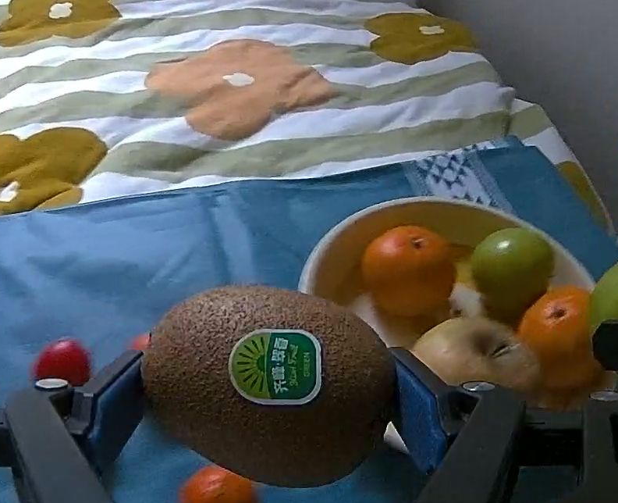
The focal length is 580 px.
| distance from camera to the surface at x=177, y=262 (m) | 0.381 |
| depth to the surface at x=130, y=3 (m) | 1.056 |
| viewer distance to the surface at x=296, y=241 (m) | 0.404 |
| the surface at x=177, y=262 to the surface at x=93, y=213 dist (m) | 0.082 |
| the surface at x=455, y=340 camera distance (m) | 0.276 |
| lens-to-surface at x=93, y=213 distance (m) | 0.405 |
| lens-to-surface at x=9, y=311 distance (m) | 0.336 |
